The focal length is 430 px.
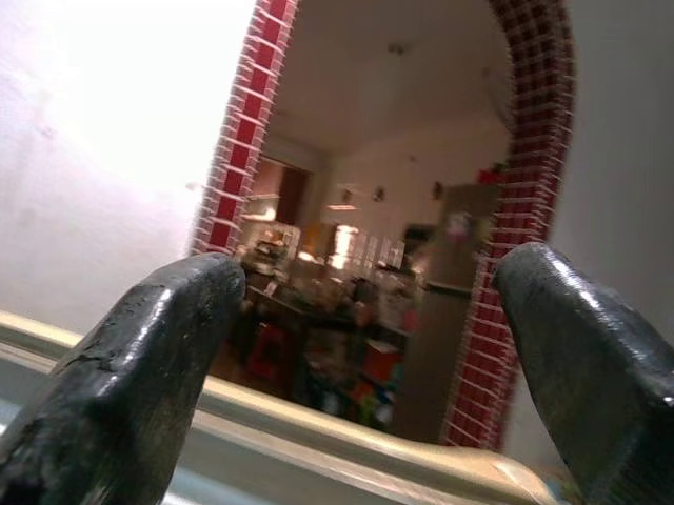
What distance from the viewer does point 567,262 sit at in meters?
0.086

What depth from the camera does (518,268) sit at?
9.2 cm

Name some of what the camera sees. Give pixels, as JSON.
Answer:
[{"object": "red-tiled archway", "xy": [528, 158]}]

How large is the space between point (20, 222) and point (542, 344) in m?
0.890

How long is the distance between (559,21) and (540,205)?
0.494 m

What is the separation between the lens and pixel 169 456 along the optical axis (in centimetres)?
7.0

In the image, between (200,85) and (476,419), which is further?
(476,419)

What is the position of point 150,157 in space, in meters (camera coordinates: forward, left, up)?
(0.807, 0.355, 0.171)

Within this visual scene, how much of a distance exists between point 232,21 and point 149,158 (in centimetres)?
31.3

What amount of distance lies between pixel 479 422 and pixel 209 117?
0.990 meters

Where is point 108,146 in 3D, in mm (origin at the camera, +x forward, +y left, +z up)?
(782, 420, 186)

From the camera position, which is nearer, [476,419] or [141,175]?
[141,175]

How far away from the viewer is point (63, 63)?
74.9 cm

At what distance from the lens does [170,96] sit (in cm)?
80.9

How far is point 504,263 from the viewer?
0.100 metres

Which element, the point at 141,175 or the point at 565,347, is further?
the point at 141,175

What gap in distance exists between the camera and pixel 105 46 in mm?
769

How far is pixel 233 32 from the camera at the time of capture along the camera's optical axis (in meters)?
0.834
